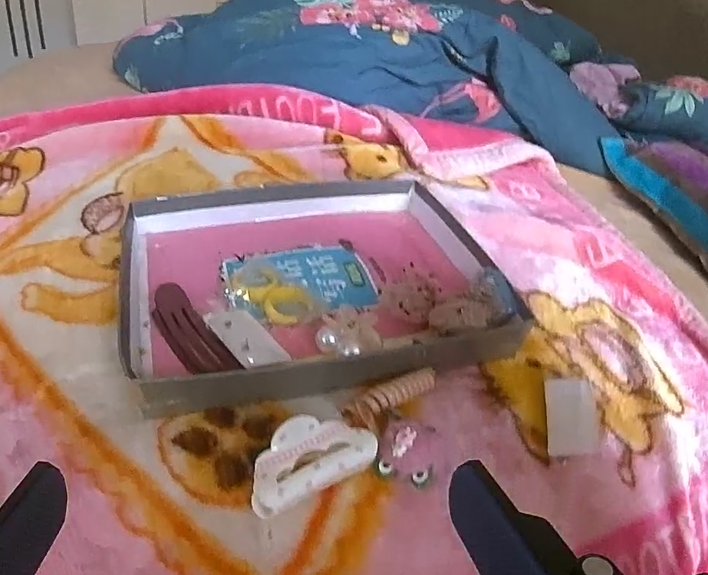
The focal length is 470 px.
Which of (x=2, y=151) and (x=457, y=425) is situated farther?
(x=2, y=151)

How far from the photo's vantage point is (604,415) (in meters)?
0.336

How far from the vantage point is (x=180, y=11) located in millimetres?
2191

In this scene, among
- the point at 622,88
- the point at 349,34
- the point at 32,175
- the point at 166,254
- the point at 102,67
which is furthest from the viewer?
the point at 102,67

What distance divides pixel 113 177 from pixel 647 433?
61.7 centimetres

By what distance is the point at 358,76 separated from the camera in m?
0.650

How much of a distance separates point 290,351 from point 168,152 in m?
0.384

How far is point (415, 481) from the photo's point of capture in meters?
0.258

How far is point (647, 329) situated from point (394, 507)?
0.351 m

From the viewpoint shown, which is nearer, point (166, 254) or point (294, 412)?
point (294, 412)

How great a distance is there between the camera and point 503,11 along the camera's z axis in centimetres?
110.1

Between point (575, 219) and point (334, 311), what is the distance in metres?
0.402

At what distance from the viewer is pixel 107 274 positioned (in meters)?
0.375

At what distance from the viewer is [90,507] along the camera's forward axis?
0.698ft

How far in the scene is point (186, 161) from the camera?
560mm

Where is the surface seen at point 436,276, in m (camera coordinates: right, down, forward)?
(0.078, -0.011, 0.437)

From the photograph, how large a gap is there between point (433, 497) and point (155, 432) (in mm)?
178

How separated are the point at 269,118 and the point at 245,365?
1.425 feet

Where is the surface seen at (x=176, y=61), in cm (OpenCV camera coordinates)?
(-29.0, -41.0, 72.8)

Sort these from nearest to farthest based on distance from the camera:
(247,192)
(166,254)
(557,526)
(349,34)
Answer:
(557,526)
(166,254)
(247,192)
(349,34)

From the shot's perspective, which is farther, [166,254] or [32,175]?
[32,175]

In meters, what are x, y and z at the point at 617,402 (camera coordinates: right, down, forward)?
(0.227, 0.087, 0.346)

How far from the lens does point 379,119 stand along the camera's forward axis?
2.097 ft
